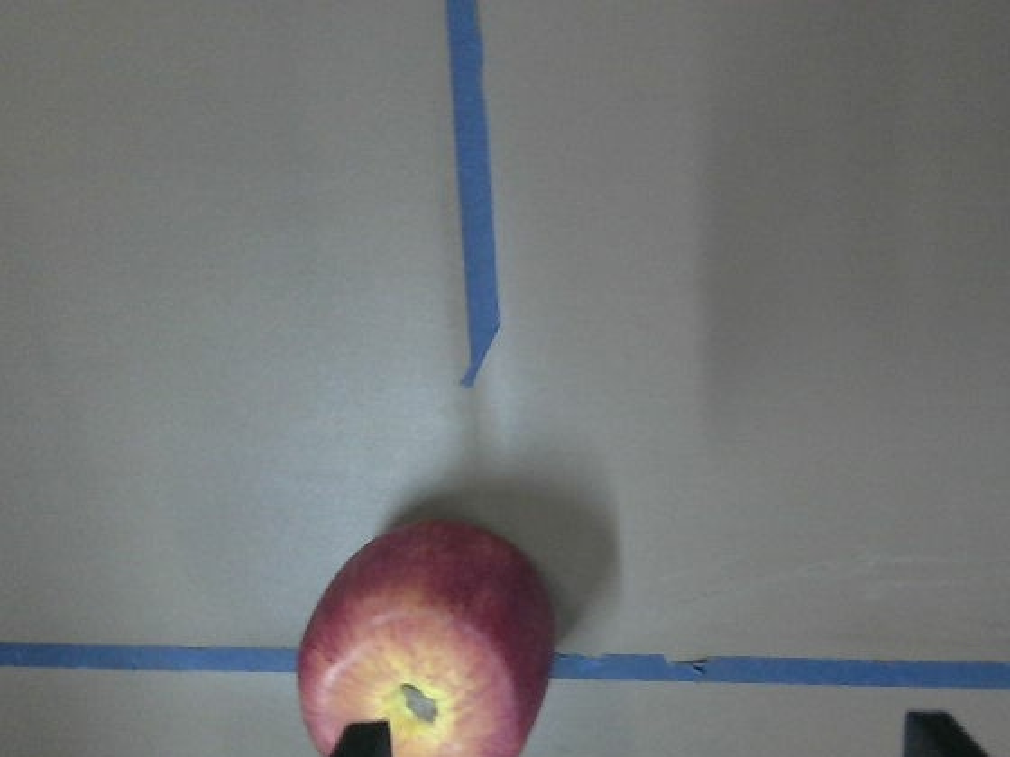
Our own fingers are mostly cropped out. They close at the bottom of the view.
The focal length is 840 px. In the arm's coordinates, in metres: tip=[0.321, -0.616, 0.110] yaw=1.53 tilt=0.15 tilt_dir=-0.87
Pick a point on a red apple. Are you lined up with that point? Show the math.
Red apple: at (430, 629)
Going straight down, the gripper lands at: (655, 537)
Gap right in the picture ≈ -0.060 m
Gap up in the picture ≈ -0.007 m
Picture right, in the arm's axes = (cos(yaw), sin(yaw)) = (cos(1.53), sin(1.53)) = (0.041, 0.999)
Picture up, in the arm's axes = (-sin(yaw), cos(yaw)) = (-0.999, 0.041)
Move = gap right × picture right + gap up × picture up = -0.060 × (0.041, 0.999) + (-0.007) × (-0.999, 0.041) = (0.005, -0.060) m
Target = tip + move = (0.321, -0.616) + (0.005, -0.060) = (0.326, -0.676) m
Length of the move = √(0.005² + (-0.060)²) = 0.060 m
Lined up (within 0.02 m)? 0.060 ≥ 0.02, so no
